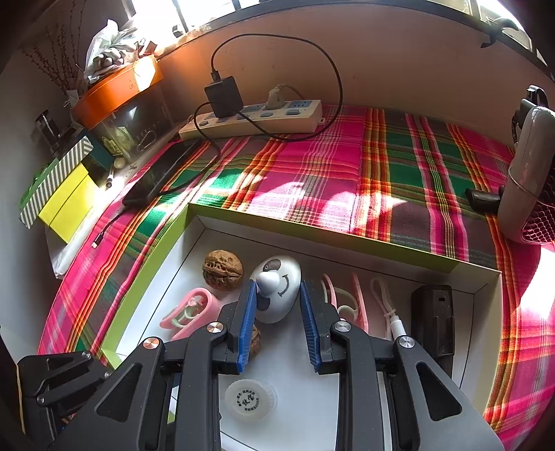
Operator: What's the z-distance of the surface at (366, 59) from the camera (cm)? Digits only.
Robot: 23.1
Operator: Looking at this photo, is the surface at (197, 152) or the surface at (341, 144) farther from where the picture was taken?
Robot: surface at (197, 152)
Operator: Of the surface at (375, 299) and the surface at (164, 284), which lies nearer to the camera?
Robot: surface at (375, 299)
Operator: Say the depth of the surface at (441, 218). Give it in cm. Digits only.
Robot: 14.3
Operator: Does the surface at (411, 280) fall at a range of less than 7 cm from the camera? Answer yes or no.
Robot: No.
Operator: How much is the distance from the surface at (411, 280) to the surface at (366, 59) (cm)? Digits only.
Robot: 33.1
